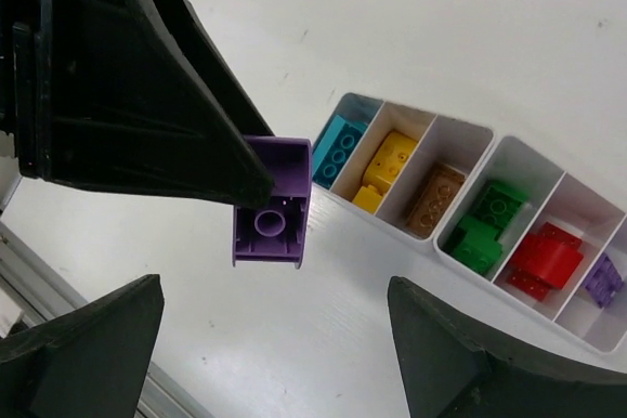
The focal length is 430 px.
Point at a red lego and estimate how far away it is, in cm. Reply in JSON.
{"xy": [551, 261], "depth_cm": 33.0}
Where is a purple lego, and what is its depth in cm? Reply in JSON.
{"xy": [266, 234], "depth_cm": 18.3}
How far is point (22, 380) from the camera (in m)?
0.073
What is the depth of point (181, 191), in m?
0.159
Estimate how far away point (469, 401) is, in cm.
8.2
